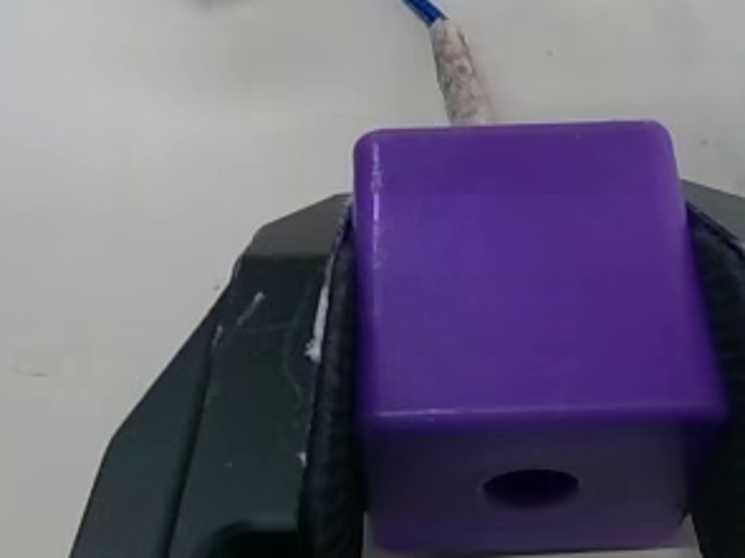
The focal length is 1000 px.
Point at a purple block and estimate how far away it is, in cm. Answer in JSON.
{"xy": [531, 321], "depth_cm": 7.6}
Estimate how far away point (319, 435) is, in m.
0.06
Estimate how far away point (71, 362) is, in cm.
11.0
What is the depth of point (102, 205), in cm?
12.3
